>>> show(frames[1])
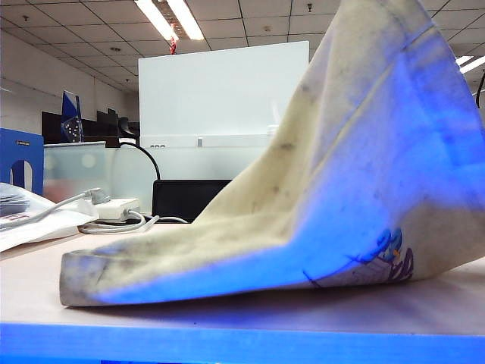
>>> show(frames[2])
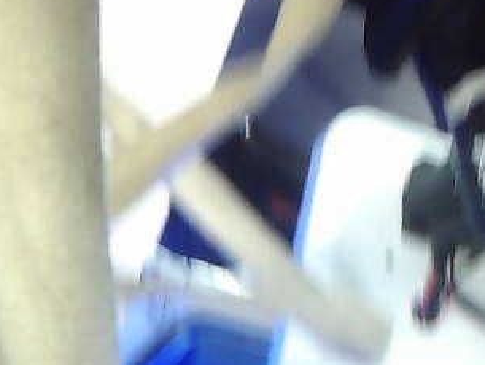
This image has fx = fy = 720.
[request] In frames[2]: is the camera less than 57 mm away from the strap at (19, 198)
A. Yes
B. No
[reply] B
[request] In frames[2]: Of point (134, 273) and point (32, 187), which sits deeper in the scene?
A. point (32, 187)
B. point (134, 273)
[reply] B
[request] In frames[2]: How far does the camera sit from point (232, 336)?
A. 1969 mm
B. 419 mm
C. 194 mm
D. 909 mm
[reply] B
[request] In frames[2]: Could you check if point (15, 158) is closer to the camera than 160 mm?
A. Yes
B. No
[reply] A
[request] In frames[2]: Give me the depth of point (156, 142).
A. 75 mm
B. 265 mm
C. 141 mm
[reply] B
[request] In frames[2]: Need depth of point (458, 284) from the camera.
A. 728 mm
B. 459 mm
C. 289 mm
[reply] B
